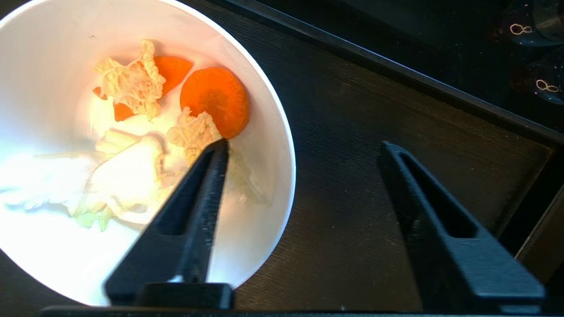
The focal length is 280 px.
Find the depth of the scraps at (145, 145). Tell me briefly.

Its depth is about 13.3 cm.

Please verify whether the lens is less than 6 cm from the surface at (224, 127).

nope

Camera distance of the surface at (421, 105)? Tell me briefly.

It's about 14.5 cm away.

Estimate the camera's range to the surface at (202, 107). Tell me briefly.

Somewhere near 13.1 cm.

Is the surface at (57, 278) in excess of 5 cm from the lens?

yep

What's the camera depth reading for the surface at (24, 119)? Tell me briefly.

Approximately 11.5 cm.

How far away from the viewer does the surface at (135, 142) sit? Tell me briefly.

I'd estimate 13.4 cm.

